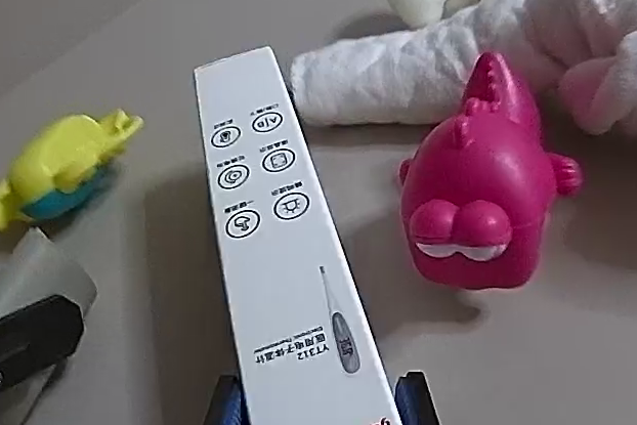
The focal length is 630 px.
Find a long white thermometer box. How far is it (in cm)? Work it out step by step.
Location: (291, 267)
Endpoints: (231, 332), (357, 292)
Size in pixels = sqrt((357 - 231)^2 + (332 - 292)^2) = 132 px
True size: about 2.6 cm
Depth = focal length * true size / size in pixels = 630 * 2.6 / 132 = 12.4 cm
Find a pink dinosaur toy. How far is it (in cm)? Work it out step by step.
Location: (475, 185)
Endpoints: (424, 139), (545, 227)
Size in pixels = sqrt((545 - 424)^2 + (227 - 139)^2) = 150 px
True size: about 3.5 cm
Depth = focal length * true size / size in pixels = 630 * 3.5 / 150 = 14.7 cm
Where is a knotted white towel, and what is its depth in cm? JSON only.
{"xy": [629, 62], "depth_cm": 14.0}
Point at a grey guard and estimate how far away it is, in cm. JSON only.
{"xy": [45, 283], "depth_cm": 17.0}
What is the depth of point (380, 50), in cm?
20.6
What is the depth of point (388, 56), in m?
0.20
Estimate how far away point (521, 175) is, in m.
0.13
